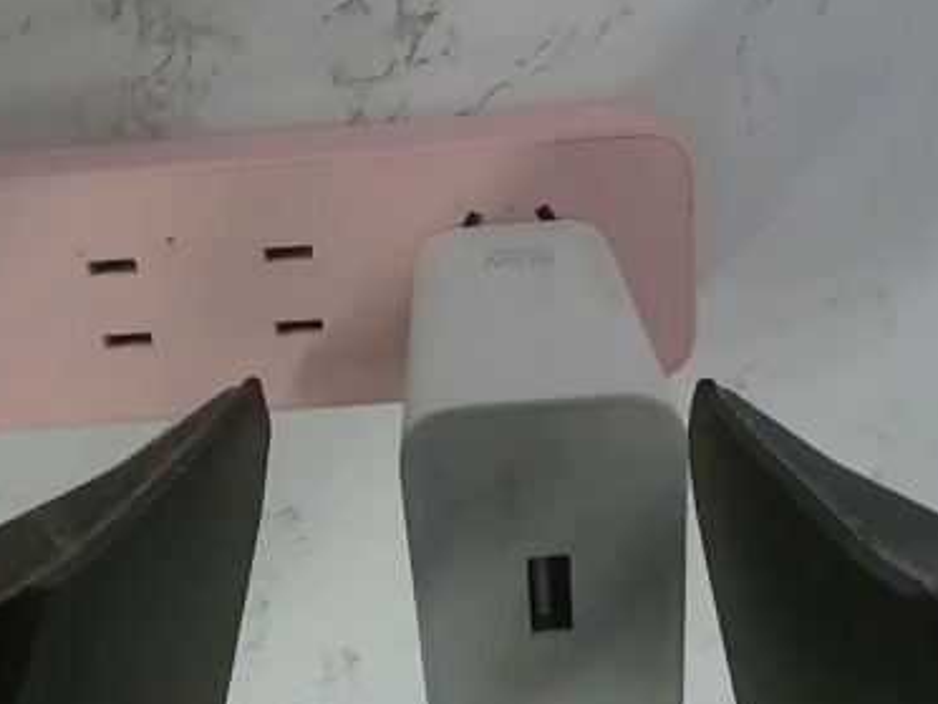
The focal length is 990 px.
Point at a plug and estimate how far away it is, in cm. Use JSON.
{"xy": [540, 465], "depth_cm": 10.7}
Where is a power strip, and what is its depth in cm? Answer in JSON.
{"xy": [99, 283], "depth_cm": 15.7}
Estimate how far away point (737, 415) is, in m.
0.131
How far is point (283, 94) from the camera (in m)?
0.174
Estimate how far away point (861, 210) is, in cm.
18.6
